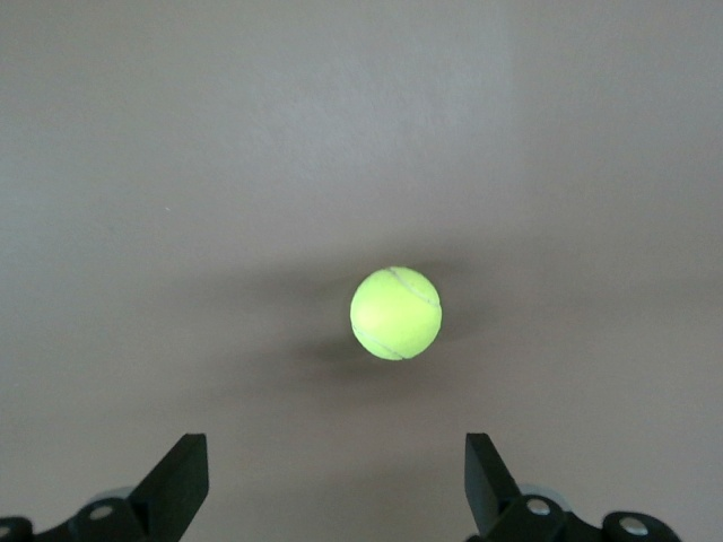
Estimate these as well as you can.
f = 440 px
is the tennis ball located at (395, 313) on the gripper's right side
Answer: yes
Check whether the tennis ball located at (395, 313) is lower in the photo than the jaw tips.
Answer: No.
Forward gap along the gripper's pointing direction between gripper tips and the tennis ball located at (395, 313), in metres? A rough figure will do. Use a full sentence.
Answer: Along the tool axis, the tennis ball located at (395, 313) sits beyond the tool tip by 0.14m.
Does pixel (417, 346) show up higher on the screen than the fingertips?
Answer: Yes.
